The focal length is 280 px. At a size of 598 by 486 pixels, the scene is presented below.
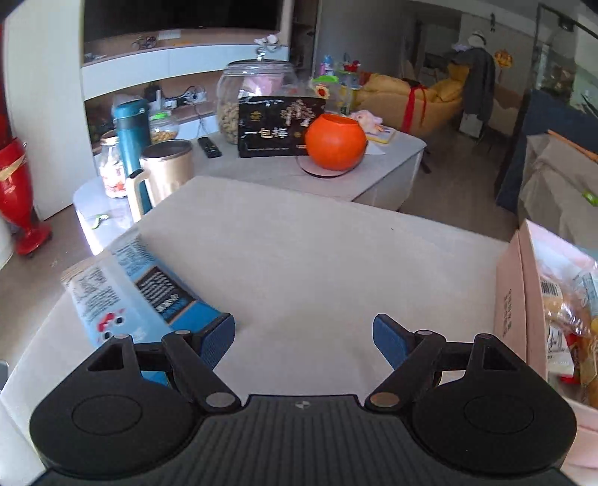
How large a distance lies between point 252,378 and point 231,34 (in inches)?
88.88

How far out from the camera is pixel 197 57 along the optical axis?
1420mm

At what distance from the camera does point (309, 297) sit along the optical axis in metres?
0.207

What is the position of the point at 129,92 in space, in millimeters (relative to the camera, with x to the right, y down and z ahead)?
(-1144, -1040, 1351)

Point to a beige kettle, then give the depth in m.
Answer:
[164,172], 0.370 m

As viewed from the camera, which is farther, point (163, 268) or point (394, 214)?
point (394, 214)

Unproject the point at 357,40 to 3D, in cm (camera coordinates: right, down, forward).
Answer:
(73.9, -287.3, 296.1)

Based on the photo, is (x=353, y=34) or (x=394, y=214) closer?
(x=394, y=214)

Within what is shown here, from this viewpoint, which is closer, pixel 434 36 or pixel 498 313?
pixel 498 313

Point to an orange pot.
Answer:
(335,141)

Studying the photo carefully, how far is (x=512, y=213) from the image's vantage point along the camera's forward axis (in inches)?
59.86

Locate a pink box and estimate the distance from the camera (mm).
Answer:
[515, 303], 165 mm

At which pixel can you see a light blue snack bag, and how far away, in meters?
[138, 295], 0.172 meters

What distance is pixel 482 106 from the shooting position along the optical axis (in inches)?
53.01

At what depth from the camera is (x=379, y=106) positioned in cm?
155.7

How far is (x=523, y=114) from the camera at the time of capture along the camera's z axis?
126.5 cm

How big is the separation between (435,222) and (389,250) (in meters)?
0.095

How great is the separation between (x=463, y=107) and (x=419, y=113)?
1.072ft

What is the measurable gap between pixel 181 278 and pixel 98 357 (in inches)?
5.99

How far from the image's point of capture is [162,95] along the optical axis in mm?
1598

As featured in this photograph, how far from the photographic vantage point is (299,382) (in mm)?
154

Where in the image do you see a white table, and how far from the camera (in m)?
(299, 254), 0.243 m
